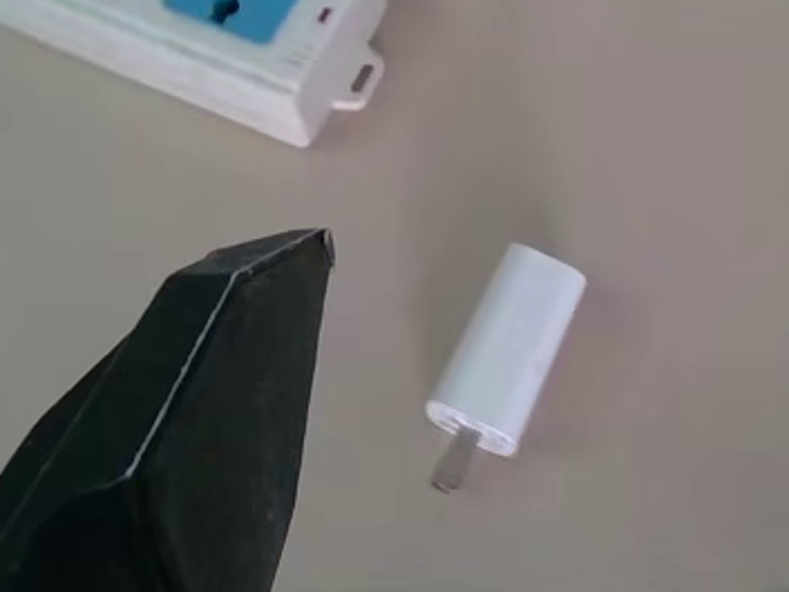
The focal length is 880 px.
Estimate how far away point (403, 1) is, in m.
0.292
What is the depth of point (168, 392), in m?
0.064
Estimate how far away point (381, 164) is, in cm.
26.9
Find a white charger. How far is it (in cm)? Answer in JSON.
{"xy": [481, 403], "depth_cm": 20.6}
